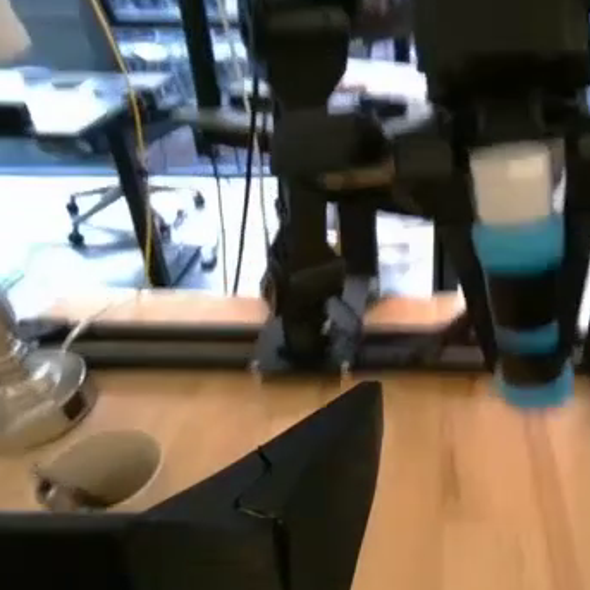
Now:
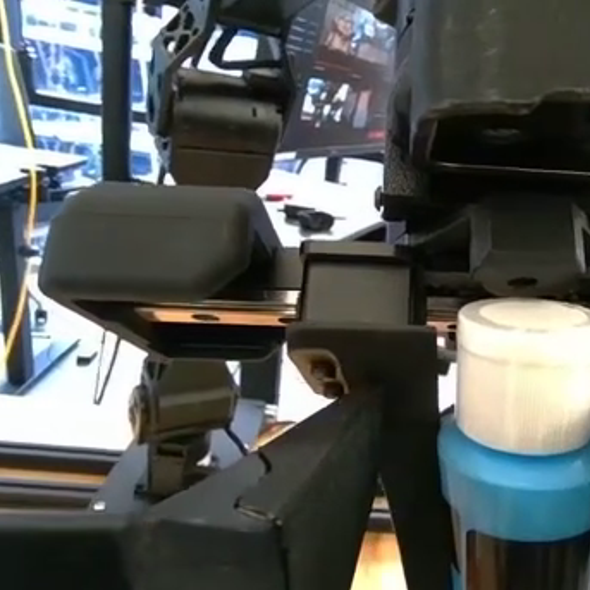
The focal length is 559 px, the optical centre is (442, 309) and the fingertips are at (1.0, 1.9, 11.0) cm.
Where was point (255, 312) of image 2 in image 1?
[375, 170]
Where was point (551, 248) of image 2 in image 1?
[518, 118]
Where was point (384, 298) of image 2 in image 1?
[438, 154]
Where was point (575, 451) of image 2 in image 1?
[540, 223]
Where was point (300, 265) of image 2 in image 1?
[392, 143]
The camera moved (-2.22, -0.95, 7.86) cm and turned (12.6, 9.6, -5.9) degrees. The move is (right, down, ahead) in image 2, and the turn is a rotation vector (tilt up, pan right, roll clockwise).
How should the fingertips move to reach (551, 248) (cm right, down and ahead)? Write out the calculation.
Same point in image 1: (518, 118)
Lens distortion: small
With the camera's turn undone = (518, 118) rotated by (-12.6, -9.6, 5.9) degrees = (434, 252)
Disparity in x = 434 - 551 = -117 px
Pixels from centre = 434 - 442 = -8 px
Depth = (focal length × move right - pixels from centre × move ahead) / disparity = (559 × (-2.22) - (-8) × 7.86) / (-117) = (-1240.98 - (-62.88)) / (-117) = -1178.1 / (-117) = 10.1 cm
Right of the camera = (x - centre x) × depth / focal length = (551 - 442) × 10.1 / 559 = 2.0 cm
Down from the camera = (y - centre y) × depth / focal length = (248 - 309) × 10.1 / 559 = -1.1 cm
Offset = (right, down, depth) - fingertips = (2.0, -1.1, 10.1) - (1.0, 1.9, 11.0) = (1.0, -3.0, -0.9) cm
Between the fingers? no
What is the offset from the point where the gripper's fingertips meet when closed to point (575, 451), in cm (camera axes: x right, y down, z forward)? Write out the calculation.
Same point in image 1: (540, 223)
Lens distortion: small
With the camera's turn undone = (540, 223) rotated by (-12.6, -9.6, 5.9) degrees = (447, 353)
Disparity in x = 447 - 575 = -128 px
Pixels from centre = 447 - 442 = 5 px
Depth = (focal length × move right - pixels from centre × move ahead) / disparity = (559 × (-2.22) - 5 × 7.86) / (-128) = (-1240.98 - 39.3) / (-128) = -1280.28 / (-128) = 10.0 cm
Right of the camera = (x - centre x) × depth / focal length = (575 - 442) × 10.0 / 559 = 2.4 cm
Down from the camera = (y - centre y) × depth / focal length = (451 - 309) × 10.0 / 559 = 2.5 cm
Offset = (right, down, depth) - fingertips = (2.4, 2.5, 10.0) - (1.0, 1.9, 11.0) = (1.4, 0.6, -1.0) cm
Between the fingers? yes
